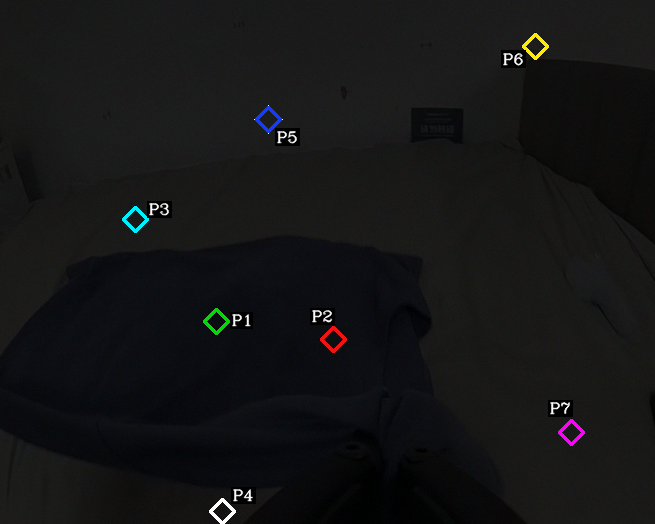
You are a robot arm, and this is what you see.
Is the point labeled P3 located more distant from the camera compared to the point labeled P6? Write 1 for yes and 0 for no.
0

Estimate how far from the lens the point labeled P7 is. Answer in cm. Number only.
21.8

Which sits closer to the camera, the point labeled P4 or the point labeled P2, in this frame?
point labeled P4

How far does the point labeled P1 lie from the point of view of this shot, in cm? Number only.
39.8

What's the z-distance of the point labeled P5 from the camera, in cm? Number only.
114.4

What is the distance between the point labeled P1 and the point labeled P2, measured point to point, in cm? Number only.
14.8

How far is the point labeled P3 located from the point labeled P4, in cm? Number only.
70.8

